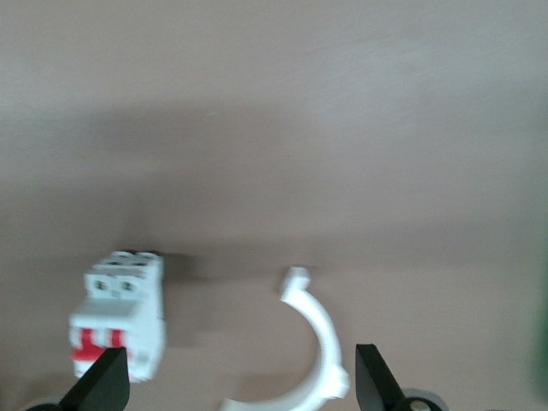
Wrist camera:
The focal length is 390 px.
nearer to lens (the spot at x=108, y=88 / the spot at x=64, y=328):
spot at x=108, y=88
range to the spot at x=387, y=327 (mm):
298
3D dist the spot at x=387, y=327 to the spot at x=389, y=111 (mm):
162
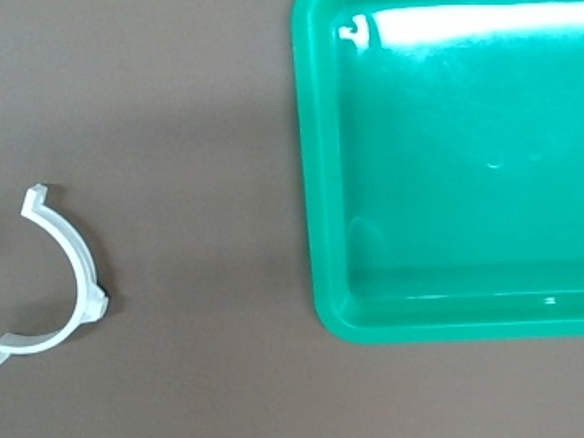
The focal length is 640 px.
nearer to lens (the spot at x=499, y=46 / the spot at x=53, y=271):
spot at x=499, y=46
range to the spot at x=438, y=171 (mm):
459
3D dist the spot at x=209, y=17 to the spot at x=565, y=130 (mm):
261
